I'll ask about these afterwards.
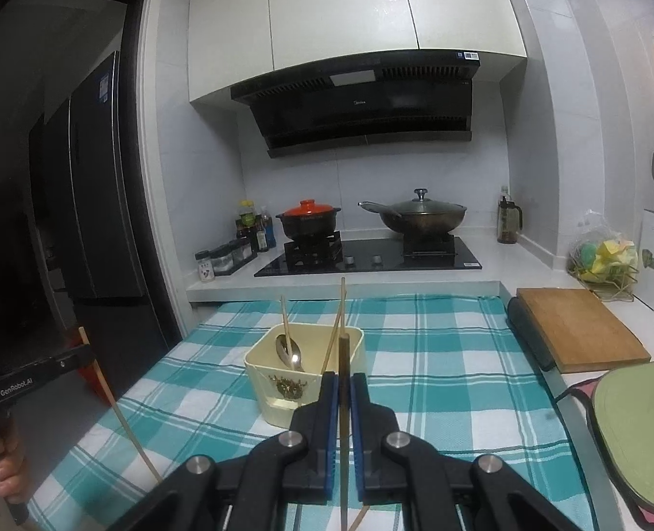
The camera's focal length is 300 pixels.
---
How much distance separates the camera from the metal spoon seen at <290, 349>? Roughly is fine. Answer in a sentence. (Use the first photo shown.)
Looking through the camera, the metal spoon seen at <290, 349> is about 480 millimeters away.
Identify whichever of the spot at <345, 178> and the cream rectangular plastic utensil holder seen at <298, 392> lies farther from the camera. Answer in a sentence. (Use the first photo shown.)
Between the cream rectangular plastic utensil holder seen at <298, 392> and the spot at <345, 178>, the one that lies farther from the camera is the spot at <345, 178>.
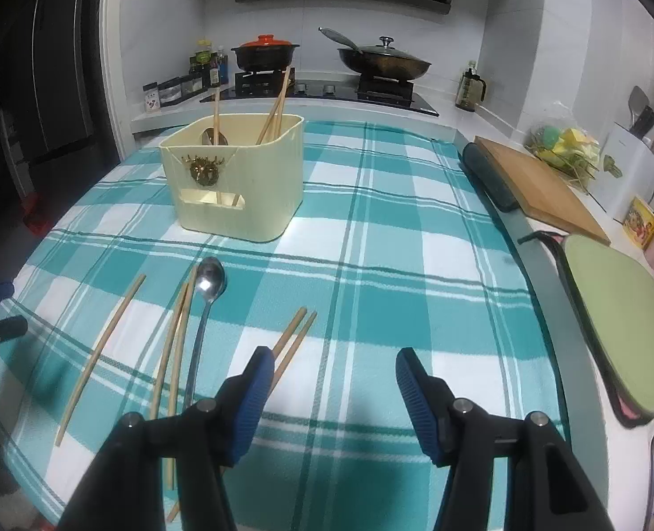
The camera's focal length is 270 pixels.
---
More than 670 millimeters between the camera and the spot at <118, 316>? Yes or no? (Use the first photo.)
Yes
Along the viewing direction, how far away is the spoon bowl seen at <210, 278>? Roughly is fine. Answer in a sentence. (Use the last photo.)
From where the picture was taken, the spoon bowl seen at <210, 278> is about 259 millimeters away.
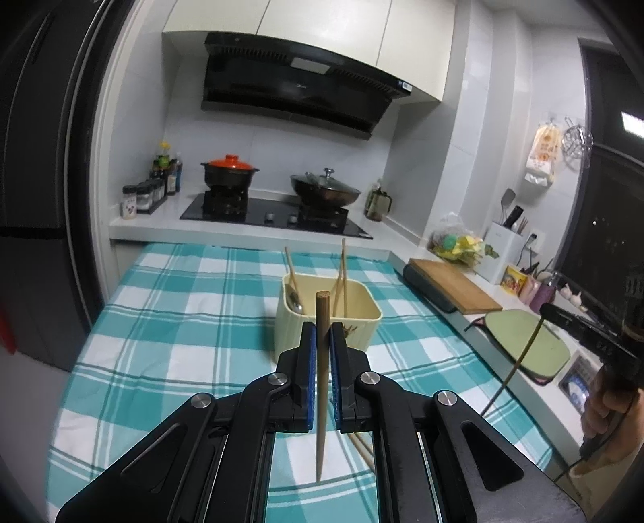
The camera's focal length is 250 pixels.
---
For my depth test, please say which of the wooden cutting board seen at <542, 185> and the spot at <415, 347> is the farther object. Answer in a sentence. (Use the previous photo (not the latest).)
Of the wooden cutting board seen at <542, 185> and the spot at <415, 347>, the more distant from the viewpoint is the wooden cutting board seen at <542, 185>.
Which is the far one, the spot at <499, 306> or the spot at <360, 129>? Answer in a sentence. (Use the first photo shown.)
As for the spot at <499, 306> and the spot at <360, 129>, the farther away is the spot at <360, 129>.
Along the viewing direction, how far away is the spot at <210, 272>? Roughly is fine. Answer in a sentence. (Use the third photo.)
The picture puts the spot at <210, 272> at a depth of 605 millimeters.
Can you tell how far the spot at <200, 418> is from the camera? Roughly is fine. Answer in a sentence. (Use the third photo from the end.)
Looking through the camera, the spot at <200, 418> is about 446 millimeters away.
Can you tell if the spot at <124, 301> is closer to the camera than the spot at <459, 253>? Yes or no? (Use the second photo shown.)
Yes
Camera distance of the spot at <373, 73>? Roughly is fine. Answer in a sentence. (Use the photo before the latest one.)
The spot at <373, 73> has a depth from the camera of 706 millimeters.
